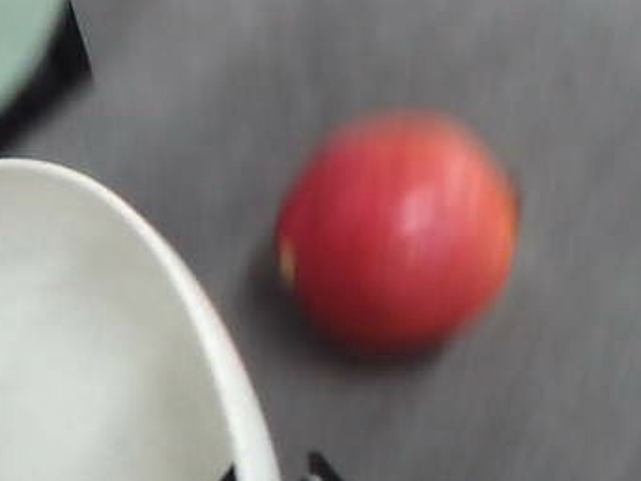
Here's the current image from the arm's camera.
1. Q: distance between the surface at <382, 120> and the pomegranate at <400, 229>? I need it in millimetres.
146 mm
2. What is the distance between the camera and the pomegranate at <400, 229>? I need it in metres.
0.268 m
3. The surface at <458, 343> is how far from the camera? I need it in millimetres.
323 mm
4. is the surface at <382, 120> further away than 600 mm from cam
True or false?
false
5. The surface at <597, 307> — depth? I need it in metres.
0.333 m
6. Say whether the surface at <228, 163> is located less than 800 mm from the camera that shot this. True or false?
true
